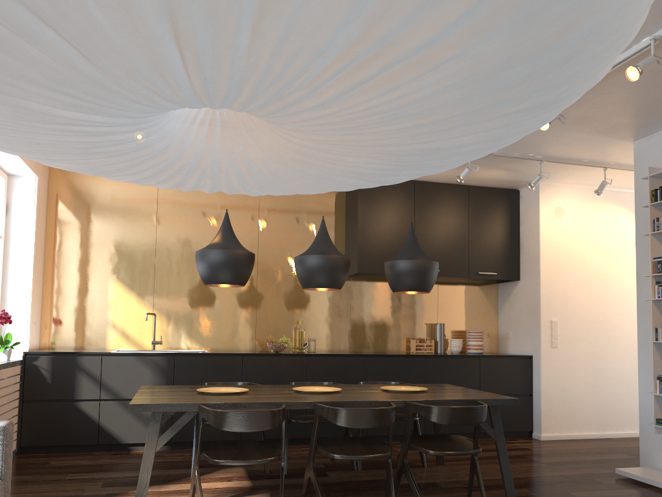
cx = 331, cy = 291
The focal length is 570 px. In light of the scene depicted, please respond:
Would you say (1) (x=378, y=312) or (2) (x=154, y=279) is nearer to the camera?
(2) (x=154, y=279)

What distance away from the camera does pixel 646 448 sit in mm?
4700

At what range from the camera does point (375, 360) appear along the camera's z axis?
5.79 meters

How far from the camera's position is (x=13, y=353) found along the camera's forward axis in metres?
5.16

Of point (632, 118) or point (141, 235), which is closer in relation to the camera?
point (632, 118)

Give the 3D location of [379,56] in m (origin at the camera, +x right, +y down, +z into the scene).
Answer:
(0.06, -0.31, 0.75)

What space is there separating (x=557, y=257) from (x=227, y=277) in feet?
13.1

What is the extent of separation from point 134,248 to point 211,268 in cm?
248

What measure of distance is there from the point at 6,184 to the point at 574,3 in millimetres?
5565

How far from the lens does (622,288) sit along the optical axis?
6.45 metres

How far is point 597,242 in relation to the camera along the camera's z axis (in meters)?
6.40

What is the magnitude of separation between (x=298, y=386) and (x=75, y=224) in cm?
304

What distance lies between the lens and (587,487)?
419 cm

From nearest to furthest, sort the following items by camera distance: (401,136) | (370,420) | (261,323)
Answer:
(401,136) < (370,420) < (261,323)

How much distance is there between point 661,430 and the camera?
4.37m

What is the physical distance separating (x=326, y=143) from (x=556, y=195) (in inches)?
231

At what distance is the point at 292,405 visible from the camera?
11.4 feet

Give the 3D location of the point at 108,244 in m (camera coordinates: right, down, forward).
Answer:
(-2.28, -0.48, 5.87)

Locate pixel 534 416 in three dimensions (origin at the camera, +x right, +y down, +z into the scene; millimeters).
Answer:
(2205, 1349, 6180)

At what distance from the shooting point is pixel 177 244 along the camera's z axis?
605 centimetres

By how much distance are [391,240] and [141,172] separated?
16.5 feet

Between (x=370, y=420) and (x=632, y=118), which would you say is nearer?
(x=370, y=420)

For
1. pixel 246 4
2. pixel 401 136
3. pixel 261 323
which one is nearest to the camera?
pixel 246 4
